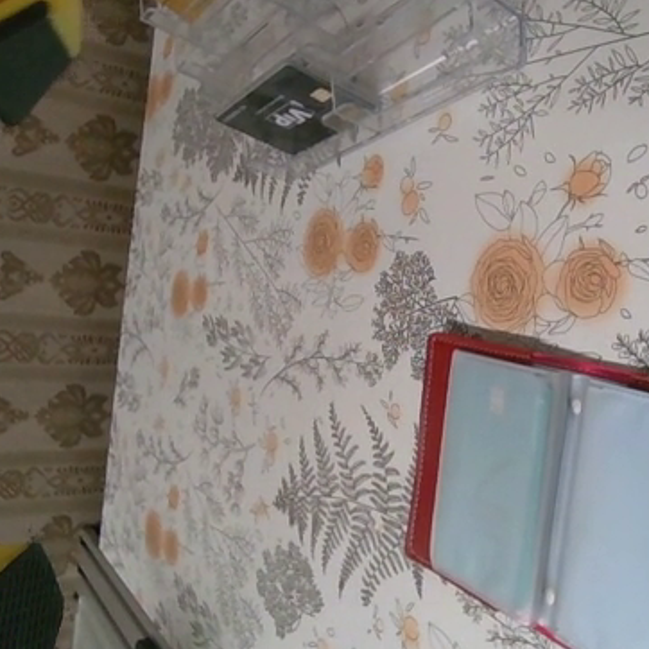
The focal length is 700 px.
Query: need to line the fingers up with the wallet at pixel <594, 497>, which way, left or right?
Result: Right.
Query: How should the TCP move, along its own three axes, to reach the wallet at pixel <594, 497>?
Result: Right: 2.7 in; down: 3.6 in; forward: 4.8 in.
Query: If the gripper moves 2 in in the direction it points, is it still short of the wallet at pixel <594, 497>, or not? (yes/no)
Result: yes
